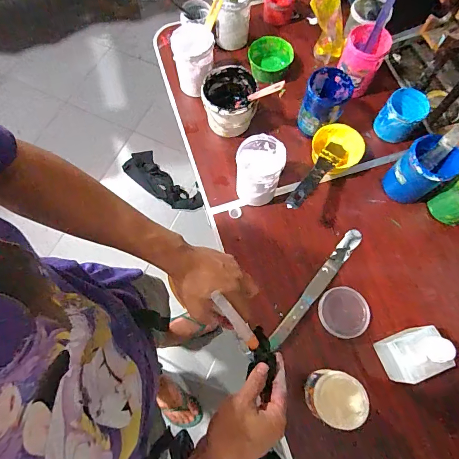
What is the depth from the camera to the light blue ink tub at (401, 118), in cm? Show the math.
Edge pixels: (420, 91), (382, 141)
Real size parallel to the image plane ~ 14.7 cm
Size in pixels = sqrt((420 - 382)**2 + (141 - 91)**2) = 63 px
Focal length ~ 350 px
Depth = focal length * real size / size in pixels = 350 * 14.7 / 63 = 81.7 cm
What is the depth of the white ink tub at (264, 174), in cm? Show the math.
Edge pixels: (260, 133), (260, 206)
Real size parallel to the image plane ~ 15.7 cm
Size in pixels = 206 - 133 = 73 px
Depth = focal length * real size / size in pixels = 350 * 15.7 / 73 = 75.3 cm
